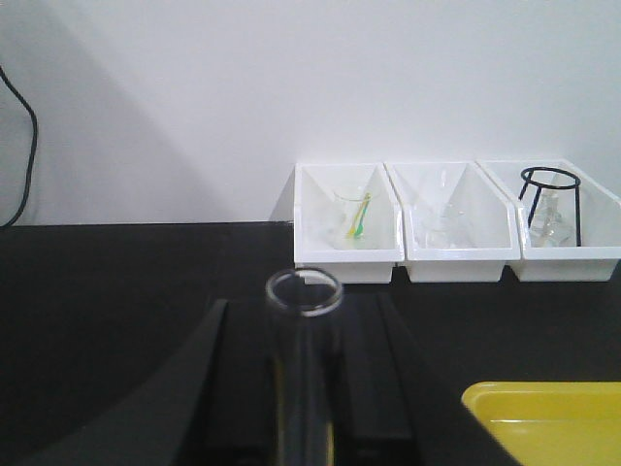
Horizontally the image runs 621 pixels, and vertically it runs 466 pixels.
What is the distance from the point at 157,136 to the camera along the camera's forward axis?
0.83 metres

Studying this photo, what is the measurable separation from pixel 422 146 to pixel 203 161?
388mm

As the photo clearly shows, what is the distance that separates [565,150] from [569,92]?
0.10 metres

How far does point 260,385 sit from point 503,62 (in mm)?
819

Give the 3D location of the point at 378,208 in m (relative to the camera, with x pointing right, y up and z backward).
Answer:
(0.123, 0.007, -0.750)

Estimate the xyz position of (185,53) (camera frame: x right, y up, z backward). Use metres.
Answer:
(-0.184, 0.256, -0.774)

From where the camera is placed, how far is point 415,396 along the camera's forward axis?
0.08 metres

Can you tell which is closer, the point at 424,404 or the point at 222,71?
the point at 424,404

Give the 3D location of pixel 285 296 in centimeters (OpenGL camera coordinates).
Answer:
(-0.3, -1.8, -10.1)

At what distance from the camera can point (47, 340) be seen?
62.5 centimetres

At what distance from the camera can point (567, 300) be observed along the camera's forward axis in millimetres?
670

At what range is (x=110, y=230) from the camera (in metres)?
0.89

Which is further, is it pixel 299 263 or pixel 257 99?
pixel 257 99

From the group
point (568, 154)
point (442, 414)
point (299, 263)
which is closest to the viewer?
point (442, 414)

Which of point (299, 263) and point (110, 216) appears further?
point (110, 216)

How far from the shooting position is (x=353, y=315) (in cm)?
10.2

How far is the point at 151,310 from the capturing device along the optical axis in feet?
2.21

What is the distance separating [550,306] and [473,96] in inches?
14.02

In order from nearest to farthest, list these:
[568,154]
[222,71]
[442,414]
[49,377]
[442,414] → [49,377] → [222,71] → [568,154]

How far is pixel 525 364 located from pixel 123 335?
49.7 cm

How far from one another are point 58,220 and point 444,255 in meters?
0.70

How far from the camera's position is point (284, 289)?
0.10 m

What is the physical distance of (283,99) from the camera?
806 mm
